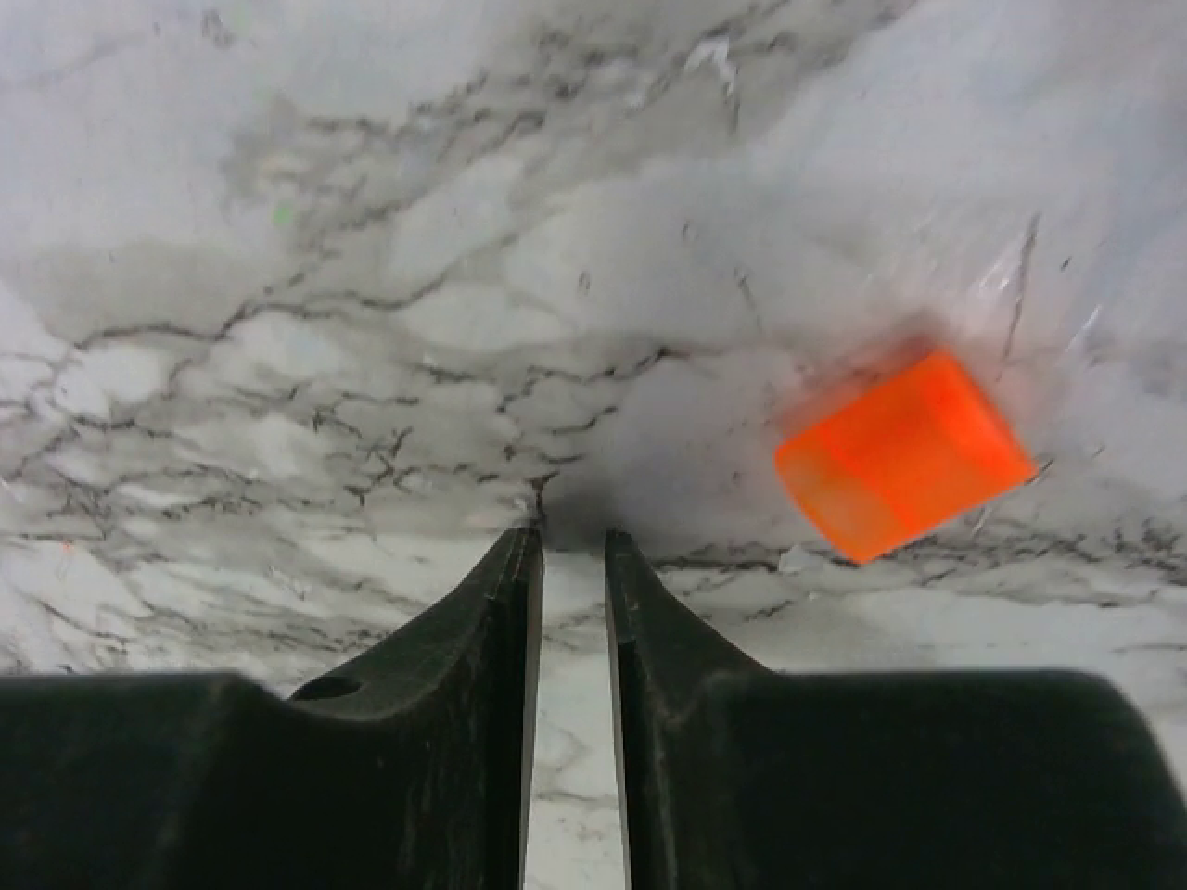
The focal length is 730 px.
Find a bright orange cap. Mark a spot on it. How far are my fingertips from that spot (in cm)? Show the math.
Where the fingertips would meet: at (570, 545), depth ≈ 14.9 cm
Bright orange cap: at (920, 449), depth ≈ 11.2 cm
Ahead = object depth - fingertip depth = 11.2 - 14.9 = -3.7 cm
Right of the fingertips ≈ 5.6 cm
Down from the fingertips ≈ -2.0 cm
Distance = √(ahead² + right² + down²) = √((-3.7)² + 5.6² + (-2.0)²) = 7.0 cm
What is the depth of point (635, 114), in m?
0.100
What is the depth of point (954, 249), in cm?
10.3
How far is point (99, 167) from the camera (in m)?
0.121
